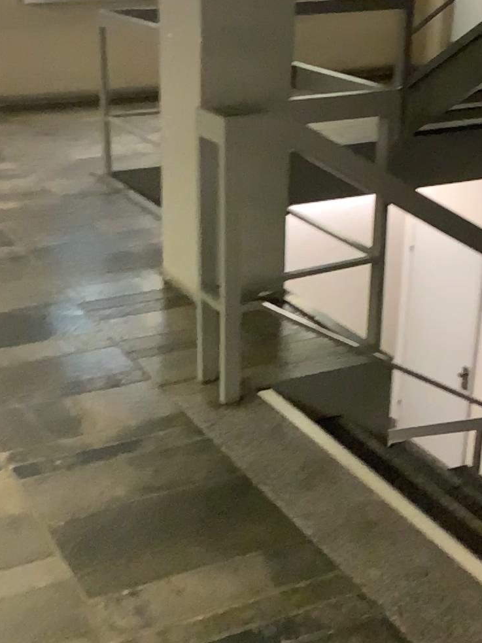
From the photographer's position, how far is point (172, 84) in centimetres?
374

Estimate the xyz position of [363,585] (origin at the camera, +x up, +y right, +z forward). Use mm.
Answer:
(-611, 284, 2421)

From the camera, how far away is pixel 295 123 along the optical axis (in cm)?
316

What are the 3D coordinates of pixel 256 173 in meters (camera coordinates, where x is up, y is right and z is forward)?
(0.43, 0.04, 3.02)

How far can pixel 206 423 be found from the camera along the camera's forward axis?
10.4 ft

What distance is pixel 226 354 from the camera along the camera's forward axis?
10.6 ft

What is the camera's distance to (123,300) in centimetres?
411

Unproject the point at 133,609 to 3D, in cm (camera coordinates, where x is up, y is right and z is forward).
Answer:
(-64, -24, 232)

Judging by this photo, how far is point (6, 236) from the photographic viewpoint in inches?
190

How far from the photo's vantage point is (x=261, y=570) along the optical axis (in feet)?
8.10

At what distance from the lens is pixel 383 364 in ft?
12.0

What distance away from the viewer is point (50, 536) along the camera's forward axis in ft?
8.50

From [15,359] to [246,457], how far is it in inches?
40.4
